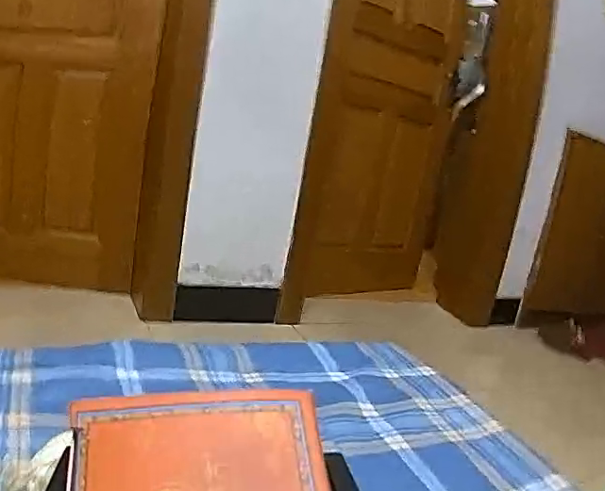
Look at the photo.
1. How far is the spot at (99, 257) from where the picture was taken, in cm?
Roughly 186.8 cm.
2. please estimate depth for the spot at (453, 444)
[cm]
Approximately 34.2 cm.
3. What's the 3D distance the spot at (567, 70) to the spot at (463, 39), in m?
The distance is about 0.491 m.
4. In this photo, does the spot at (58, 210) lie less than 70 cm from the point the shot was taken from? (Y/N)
N
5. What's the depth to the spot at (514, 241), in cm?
233.2 cm.
